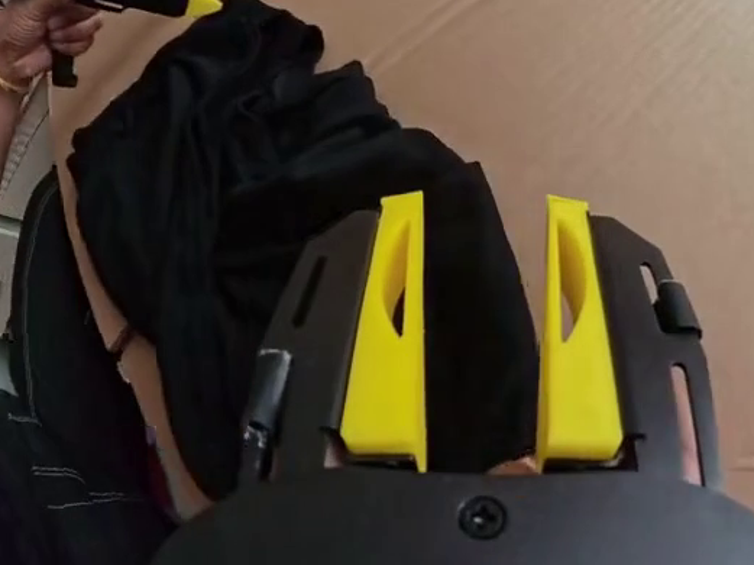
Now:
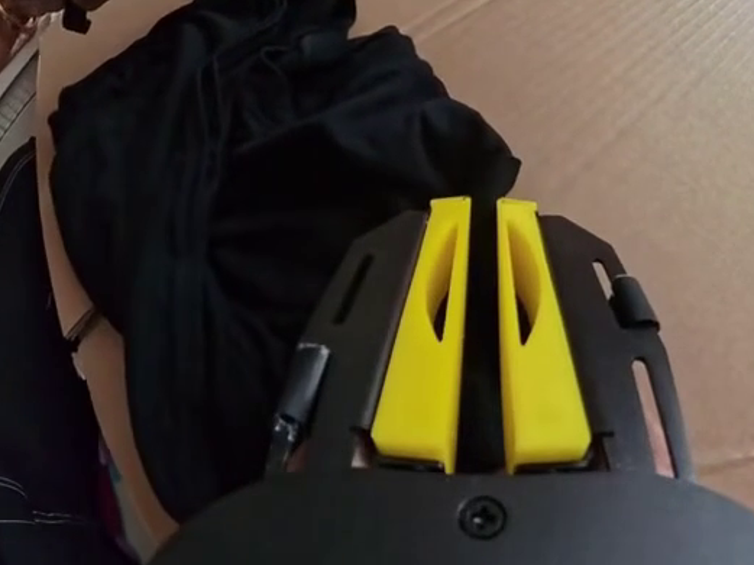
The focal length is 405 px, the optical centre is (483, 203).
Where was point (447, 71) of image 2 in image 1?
[408, 103]
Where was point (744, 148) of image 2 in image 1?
[694, 166]
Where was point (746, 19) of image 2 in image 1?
[716, 19]
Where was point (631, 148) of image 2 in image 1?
[577, 172]
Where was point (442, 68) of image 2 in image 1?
[400, 104]
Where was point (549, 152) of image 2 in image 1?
[498, 179]
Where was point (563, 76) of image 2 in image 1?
[516, 99]
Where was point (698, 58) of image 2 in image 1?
[656, 70]
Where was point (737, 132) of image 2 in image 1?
[688, 149]
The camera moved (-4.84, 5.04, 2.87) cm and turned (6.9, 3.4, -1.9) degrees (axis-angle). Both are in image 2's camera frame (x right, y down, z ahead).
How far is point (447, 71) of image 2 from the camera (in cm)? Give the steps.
Same point in image 1: (408, 103)
Lens distortion: small
Corrected for the turn = (408, 103) rotated by (-6.9, -3.4, 1.9) degrees = (387, 150)
Disparity in y = 150 − 71 = 79 px
Pixels from centre = 150 − 203 = -53 px
Depth = (focal length × move down − pixels from centre × move ahead) ÷ disparity = (405 × 5.04 − (-53) × 2.87) ÷ 79 = (2041.2 − (-152.11)) ÷ 79 = 2193.31 ÷ 79 = 27.8 cm
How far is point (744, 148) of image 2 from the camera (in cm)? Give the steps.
Same point in image 1: (694, 166)
Lens distortion: too large to triangulate
Estimated depth ≈ 25.4 cm
